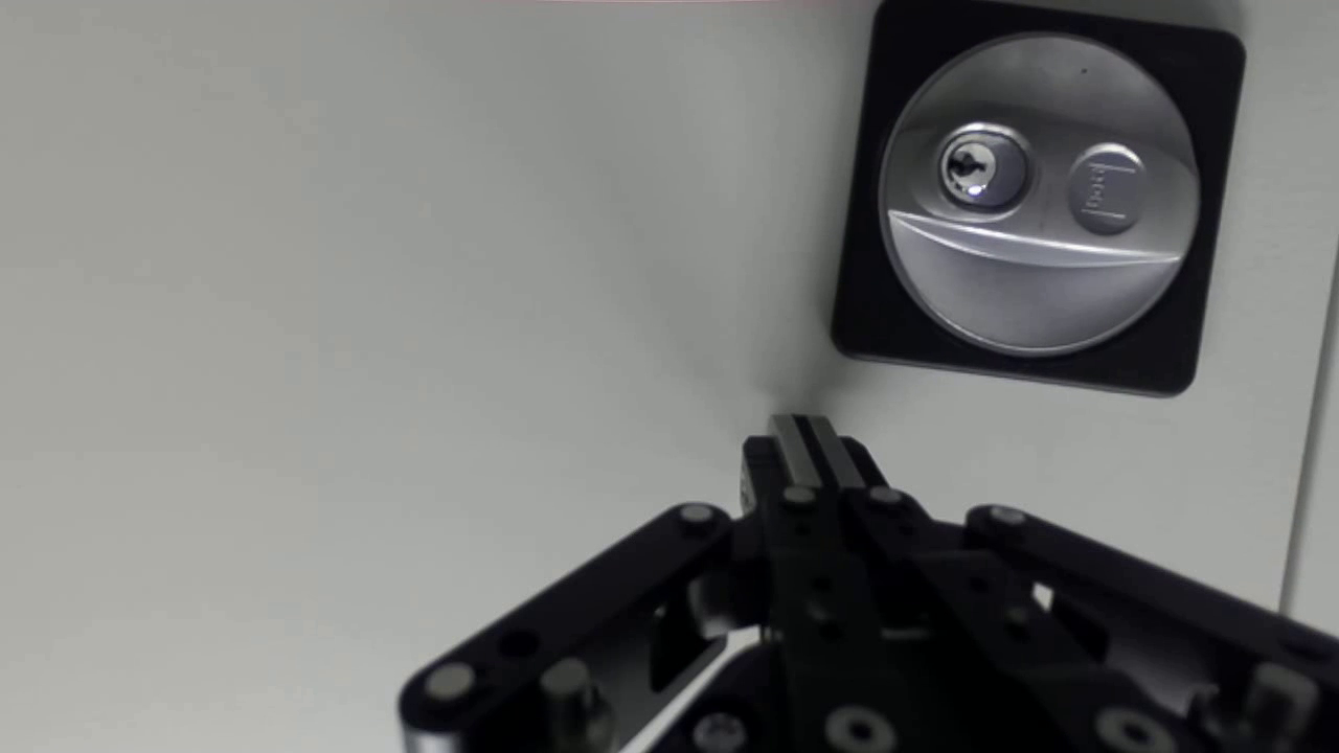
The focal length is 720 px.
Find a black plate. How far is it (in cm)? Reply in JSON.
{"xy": [1160, 350], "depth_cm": 17.5}
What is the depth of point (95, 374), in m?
0.186
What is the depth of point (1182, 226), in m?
0.168
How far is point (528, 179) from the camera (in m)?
0.175
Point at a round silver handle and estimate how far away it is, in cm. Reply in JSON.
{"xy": [1035, 200], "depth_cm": 16.4}
